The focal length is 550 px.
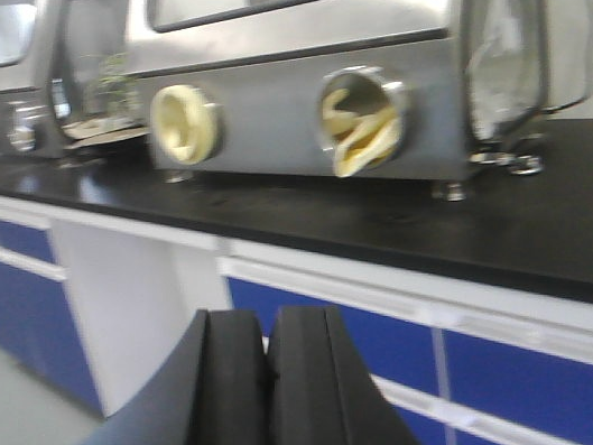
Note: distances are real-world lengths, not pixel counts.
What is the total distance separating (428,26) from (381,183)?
28.2 cm

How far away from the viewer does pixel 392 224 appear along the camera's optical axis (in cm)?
73.4

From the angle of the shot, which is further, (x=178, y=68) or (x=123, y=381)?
(x=123, y=381)

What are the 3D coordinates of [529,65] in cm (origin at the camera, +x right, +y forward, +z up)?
(41.4, 100.8, 28.0)

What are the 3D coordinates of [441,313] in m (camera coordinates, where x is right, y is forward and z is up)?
(0.169, 0.667, -0.106)

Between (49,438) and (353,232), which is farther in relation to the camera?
(49,438)

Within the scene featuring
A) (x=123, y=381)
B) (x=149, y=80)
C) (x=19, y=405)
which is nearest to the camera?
(x=149, y=80)

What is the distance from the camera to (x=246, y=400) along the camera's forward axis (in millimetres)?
93

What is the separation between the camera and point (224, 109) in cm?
97.0

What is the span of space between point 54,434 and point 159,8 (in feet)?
4.208

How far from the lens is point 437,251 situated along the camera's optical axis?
0.641 metres

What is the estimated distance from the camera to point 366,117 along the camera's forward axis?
2.590 ft

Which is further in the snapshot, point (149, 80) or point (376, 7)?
point (149, 80)

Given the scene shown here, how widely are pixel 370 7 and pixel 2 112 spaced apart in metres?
1.345

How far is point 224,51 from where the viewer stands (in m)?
0.904

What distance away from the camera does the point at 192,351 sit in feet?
0.338

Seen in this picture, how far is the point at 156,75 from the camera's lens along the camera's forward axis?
1.030 meters

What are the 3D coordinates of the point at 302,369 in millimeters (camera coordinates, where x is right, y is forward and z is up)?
(1, 99, -26)

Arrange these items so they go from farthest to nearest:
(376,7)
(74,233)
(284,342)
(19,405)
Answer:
(19,405) → (74,233) → (376,7) → (284,342)

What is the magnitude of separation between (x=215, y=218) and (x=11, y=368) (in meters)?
1.587

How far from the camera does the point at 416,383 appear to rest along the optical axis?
2.429 ft

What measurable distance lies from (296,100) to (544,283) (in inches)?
18.16

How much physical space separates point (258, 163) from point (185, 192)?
17.4 cm
